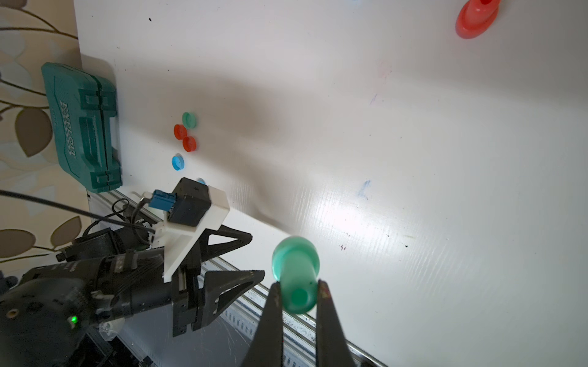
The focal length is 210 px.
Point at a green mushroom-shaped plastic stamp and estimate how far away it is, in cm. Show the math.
Location: (295, 257)
Edges: (295, 236), (295, 313)
Size in the image = 313 - 236 = 77 px
Real size ≈ 4.0 cm
Depth = focal length · real size / size in the image = 210 · 4.0 / 77 = 10.9 cm
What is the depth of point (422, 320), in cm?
25.5
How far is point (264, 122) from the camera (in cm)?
29.1
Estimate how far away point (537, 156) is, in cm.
18.1
